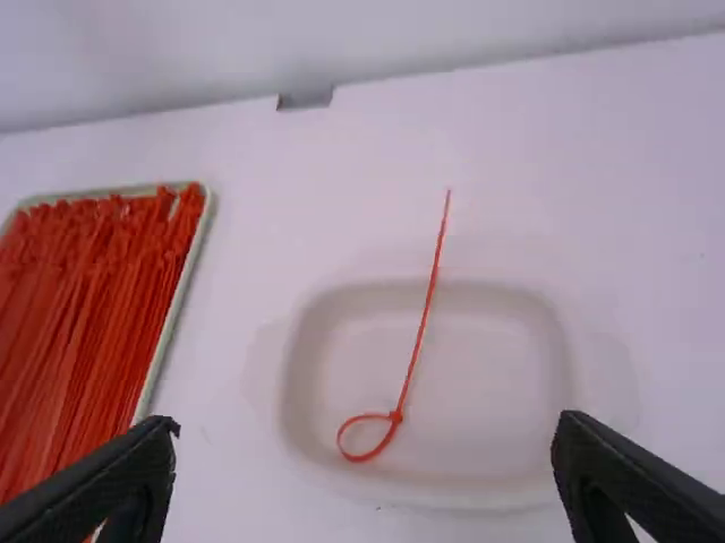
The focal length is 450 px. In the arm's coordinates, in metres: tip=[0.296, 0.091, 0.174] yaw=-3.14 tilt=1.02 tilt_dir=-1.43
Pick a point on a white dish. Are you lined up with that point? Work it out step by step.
White dish: pixel (329, 373)
Spot straight below the gripper: (441, 503)
Error right in the picture ≈ -0.077 m
Error up in the picture ≈ 0.091 m
Picture right, in the arm's axes = (cos(yaw), sin(yaw)) = (cos(-3.14), sin(-3.14)) = (-1.000, -0.002)
Picture up, in the arm's axes = (-sin(yaw), cos(yaw)) = (0.002, -1.000)
Move = error right × picture right + error up × picture up = -0.077 × (-1.000, -0.002) + 0.091 × (0.002, -1.000) = (0.077, -0.091) m
New position = tip + move = (0.296, 0.091) + (0.077, -0.091) = (0.373, 0.000) m
Length of the move = √(0.077² + (-0.091)²) = 0.119 m
Lined up (within 0.02 m)? 0.119 ≥ 0.02, so no
